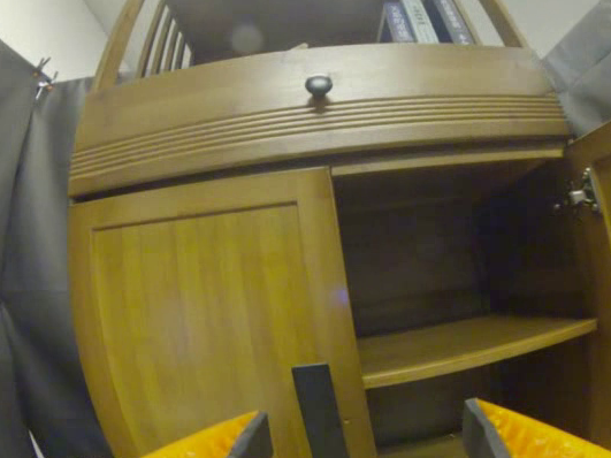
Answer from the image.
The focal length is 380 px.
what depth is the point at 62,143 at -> About 38.6 in
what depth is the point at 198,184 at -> About 13.7 in
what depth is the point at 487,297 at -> About 25.4 in
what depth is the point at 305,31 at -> About 32.4 in
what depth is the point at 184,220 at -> About 13.4 in
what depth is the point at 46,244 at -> About 33.6 in
